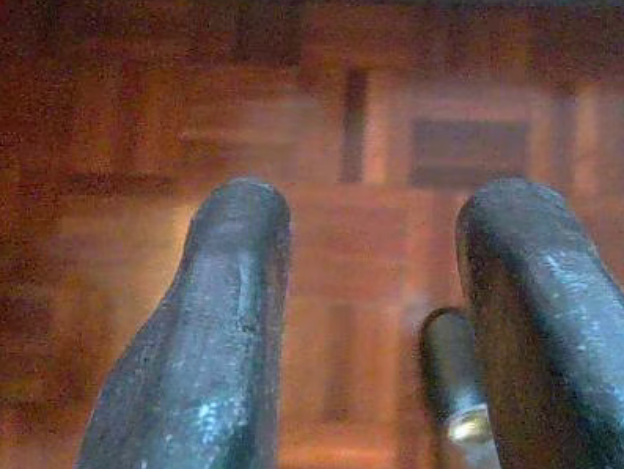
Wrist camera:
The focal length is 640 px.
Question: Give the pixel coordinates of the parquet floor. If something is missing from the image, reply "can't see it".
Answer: (450,106)

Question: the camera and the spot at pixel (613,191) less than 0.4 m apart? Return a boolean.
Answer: False

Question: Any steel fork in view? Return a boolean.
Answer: False

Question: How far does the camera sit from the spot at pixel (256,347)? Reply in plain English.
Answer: Around 0.064 m.

